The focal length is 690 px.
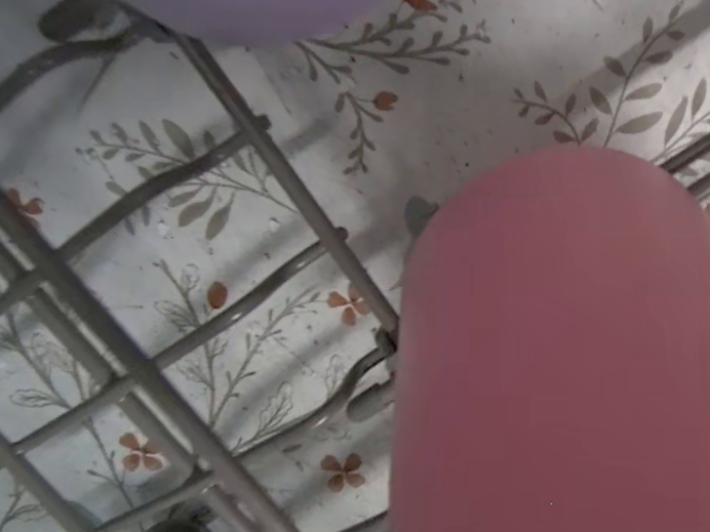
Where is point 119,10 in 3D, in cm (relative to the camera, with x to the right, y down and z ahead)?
(-5.4, -6.1, 20.4)

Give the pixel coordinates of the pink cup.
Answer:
(629, 451)

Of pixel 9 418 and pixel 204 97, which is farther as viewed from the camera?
pixel 9 418

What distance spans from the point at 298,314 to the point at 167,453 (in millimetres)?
59

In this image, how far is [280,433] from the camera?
230 mm

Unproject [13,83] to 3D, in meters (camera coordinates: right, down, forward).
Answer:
(-0.082, -0.045, 0.221)

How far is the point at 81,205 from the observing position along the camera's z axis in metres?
0.227

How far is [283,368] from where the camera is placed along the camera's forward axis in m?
0.226

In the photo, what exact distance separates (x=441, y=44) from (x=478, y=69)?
1.1 cm

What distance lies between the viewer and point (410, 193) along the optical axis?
19.9 cm

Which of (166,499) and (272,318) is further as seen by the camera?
(166,499)

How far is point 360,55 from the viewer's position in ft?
0.630

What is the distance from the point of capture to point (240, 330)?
226 mm

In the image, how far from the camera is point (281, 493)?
23.5 centimetres

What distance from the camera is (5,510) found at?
0.878ft

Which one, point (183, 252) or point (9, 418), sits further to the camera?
point (9, 418)

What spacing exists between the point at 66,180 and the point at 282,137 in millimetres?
60

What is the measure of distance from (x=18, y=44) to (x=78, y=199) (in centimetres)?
3.9
